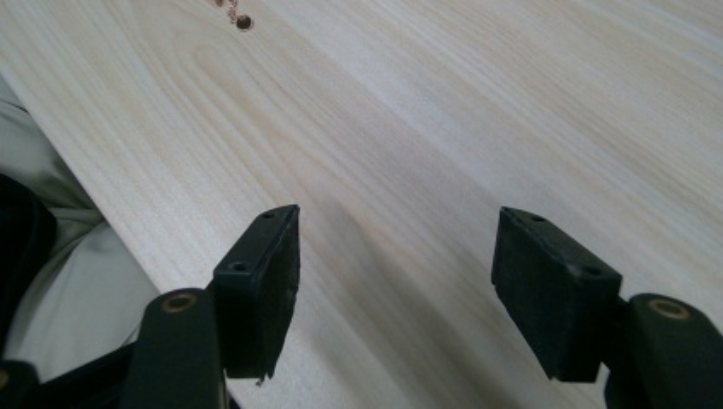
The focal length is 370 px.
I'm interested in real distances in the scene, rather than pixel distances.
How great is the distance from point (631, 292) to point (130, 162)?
18.4 cm

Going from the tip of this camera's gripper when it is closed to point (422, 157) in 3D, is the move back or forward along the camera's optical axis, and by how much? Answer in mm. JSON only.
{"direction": "forward", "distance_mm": 21}

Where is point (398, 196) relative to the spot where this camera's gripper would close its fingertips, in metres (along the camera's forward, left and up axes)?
(0.018, -0.004, 0.009)

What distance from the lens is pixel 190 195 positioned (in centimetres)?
14.0

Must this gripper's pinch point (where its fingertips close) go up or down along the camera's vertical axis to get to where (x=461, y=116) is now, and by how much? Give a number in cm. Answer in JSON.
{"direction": "up", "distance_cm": 3.9}

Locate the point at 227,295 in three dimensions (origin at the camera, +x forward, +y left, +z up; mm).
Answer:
(66, 24, -16)

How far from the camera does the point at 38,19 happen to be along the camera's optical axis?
0.173 metres

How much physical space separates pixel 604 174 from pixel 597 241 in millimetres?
23

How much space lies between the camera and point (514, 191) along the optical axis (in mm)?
127

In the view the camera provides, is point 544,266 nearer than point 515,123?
Yes

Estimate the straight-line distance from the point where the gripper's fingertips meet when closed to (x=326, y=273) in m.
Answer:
0.030

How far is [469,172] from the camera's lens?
0.427ft

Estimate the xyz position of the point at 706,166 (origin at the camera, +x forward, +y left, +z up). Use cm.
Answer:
(12.2, -11.4, 1.3)

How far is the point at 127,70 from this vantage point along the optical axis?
159mm

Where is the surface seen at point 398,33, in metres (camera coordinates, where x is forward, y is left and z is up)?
(0.149, -0.015, 0.069)

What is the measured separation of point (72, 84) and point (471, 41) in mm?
170

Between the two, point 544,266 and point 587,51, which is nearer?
point 544,266

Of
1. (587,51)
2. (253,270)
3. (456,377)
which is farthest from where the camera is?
(587,51)

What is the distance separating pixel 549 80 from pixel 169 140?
14.8cm

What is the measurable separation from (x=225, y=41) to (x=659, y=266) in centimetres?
18.1

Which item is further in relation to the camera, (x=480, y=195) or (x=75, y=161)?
(x=75, y=161)

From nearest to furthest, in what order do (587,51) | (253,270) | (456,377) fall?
(253,270) < (456,377) < (587,51)

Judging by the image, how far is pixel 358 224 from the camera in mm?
130

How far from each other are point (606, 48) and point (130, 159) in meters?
0.188

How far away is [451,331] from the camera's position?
0.117 metres

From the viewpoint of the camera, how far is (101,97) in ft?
0.515

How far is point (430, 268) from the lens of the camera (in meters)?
0.123
